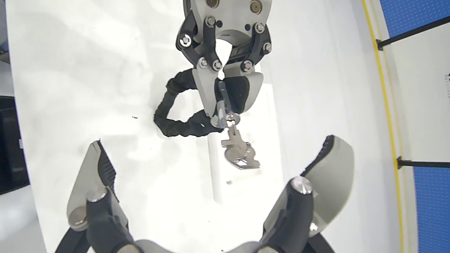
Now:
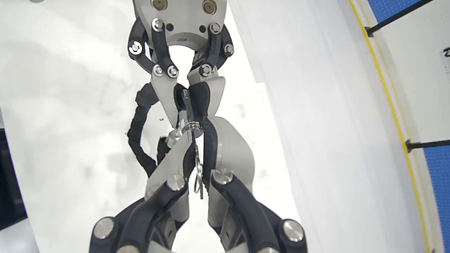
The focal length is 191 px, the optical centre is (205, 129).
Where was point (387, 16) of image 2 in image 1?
[399, 32]
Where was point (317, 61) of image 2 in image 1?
[324, 67]
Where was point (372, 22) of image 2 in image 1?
[384, 35]
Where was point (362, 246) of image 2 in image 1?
[340, 251]
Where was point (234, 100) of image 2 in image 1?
hidden
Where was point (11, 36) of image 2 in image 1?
[31, 5]
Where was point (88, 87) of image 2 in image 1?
[102, 67]
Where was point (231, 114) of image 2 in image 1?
hidden
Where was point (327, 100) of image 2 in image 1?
[328, 107]
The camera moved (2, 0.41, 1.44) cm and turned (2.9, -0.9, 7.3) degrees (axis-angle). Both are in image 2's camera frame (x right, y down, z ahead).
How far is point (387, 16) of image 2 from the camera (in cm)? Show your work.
Match in image 1: (399, 32)
Lens distortion: too large to triangulate
Depth: about 212.5 cm
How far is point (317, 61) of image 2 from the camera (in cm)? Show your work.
Match in image 1: (324, 67)
Lens distortion: small
Corrected for the turn = (324, 67) rotated by (-2.9, 0.9, -7.3) degrees = (318, 62)
Shift in x = 318 - 317 = 1 px, too small to triangulate
Depth: about 172.7 cm
